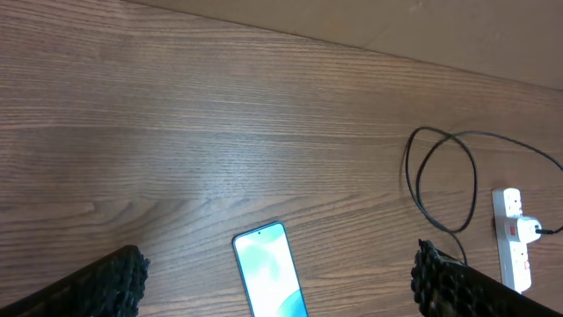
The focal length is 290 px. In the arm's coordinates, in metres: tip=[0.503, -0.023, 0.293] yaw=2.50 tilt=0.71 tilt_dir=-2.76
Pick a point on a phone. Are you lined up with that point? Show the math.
Phone: pixel (265, 259)
Where the gripper would land if it went straight down: (185, 212)
Offset right in the image: about 0.106 m
Offset up in the image: about -0.064 m
Image right, in the arm's axes = (cos(yaw), sin(yaw)) = (cos(2.50), sin(2.50)) = (-0.801, 0.598)
Image up, in the arm's axes = (-sin(yaw), cos(yaw)) = (-0.598, -0.801)
Move = offset right * image right + offset up * image up = 0.106 * (-0.801, 0.598) + (-0.064) * (-0.598, -0.801) = (-0.047, 0.115) m
New position = tip + move = (0.503, -0.023) + (-0.047, 0.115) = (0.456, 0.092) m
Length of the move = sqrt((-0.047)^2 + 0.115^2) = 0.124 m
Lined up (within 0.02 m)? 0.124 >= 0.02, so no
